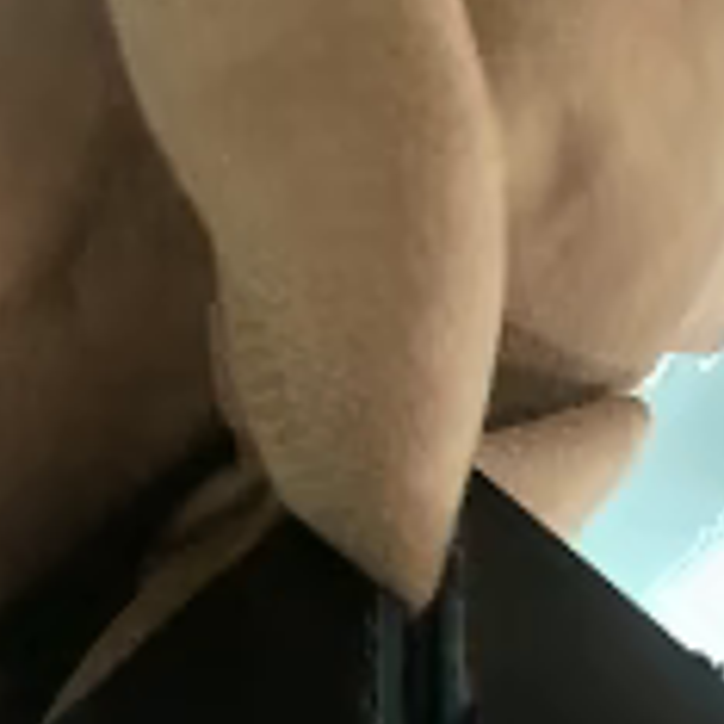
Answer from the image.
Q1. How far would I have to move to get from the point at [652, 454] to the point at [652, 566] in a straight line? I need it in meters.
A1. That's roughly 0.04 meters.

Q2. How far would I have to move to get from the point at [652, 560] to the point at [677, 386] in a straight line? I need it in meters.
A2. That's roughly 0.05 meters.

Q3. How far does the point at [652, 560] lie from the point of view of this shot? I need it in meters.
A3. The point at [652, 560] sits about 0.36 meters away.

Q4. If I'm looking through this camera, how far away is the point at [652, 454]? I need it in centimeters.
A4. Close to 34 centimeters.

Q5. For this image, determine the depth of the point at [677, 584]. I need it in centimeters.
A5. Roughly 38 centimeters.

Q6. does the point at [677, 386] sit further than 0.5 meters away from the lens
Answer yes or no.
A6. No

